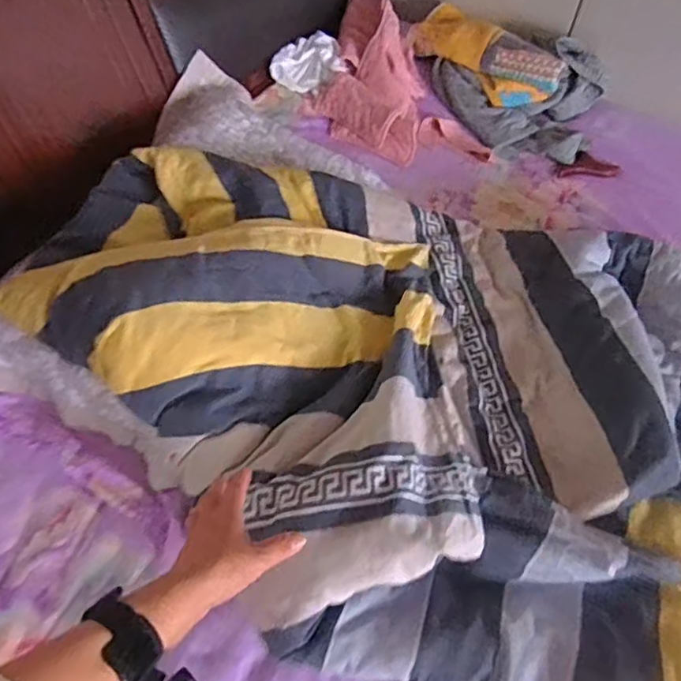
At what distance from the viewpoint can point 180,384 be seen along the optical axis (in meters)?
0.70

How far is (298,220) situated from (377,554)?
1.627 feet

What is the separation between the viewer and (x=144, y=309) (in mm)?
698

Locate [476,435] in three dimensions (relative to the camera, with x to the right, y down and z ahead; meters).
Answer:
(0.182, 0.128, 0.806)

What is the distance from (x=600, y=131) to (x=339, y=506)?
44.14 inches

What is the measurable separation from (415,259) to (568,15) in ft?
2.54

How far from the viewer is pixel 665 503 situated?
2.591 ft

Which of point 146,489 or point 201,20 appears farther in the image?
point 201,20

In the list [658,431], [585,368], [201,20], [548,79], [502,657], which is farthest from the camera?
[548,79]

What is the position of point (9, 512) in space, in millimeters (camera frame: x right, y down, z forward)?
(-406, 211, 752)

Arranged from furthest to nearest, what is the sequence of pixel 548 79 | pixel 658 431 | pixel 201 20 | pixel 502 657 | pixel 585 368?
1. pixel 548 79
2. pixel 201 20
3. pixel 585 368
4. pixel 658 431
5. pixel 502 657

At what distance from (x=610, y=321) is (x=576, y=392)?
120mm

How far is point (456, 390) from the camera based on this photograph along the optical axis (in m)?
0.83

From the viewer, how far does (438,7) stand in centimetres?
142.1

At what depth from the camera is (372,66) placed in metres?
1.30

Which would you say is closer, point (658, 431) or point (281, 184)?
point (658, 431)

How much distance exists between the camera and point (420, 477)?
66.7cm

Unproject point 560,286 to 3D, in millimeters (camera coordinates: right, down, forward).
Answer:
(341, -83, 929)

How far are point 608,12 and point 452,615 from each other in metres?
1.25

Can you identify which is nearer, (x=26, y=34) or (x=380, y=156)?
(x=26, y=34)

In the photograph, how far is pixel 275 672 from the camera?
67.7cm

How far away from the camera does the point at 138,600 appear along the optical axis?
0.40m

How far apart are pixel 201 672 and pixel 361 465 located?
28.4 centimetres
